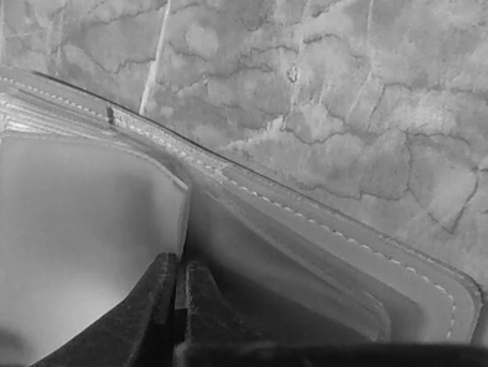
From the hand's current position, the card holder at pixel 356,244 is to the right.
